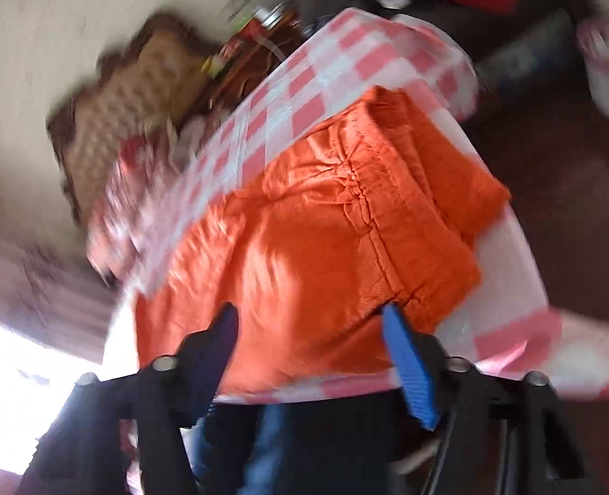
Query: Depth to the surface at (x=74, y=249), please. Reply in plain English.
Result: About 238.9 cm.
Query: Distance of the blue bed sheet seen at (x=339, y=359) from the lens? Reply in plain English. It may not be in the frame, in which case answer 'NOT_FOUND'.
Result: NOT_FOUND
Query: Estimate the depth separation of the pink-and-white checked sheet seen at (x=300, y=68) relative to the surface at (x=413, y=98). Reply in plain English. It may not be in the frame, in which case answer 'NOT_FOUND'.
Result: About 22.9 cm.
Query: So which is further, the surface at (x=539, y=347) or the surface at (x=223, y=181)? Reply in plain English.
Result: That would be the surface at (x=223, y=181).
